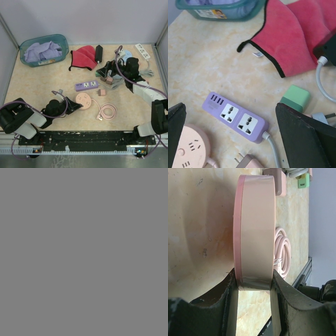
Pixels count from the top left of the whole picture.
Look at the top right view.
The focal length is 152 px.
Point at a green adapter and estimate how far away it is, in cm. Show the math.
Position in the image: (295, 98)
Endpoints: (285, 92), (307, 103)
Apparent size = √((307 − 285)² + (103 − 92)²) = 25 px
Real size ≈ 4.4 cm
Depth = focal length × real size / apparent size = 152 × 4.4 / 25 = 26.8 cm
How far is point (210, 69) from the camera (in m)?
0.45
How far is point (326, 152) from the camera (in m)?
0.07
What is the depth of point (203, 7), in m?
0.49
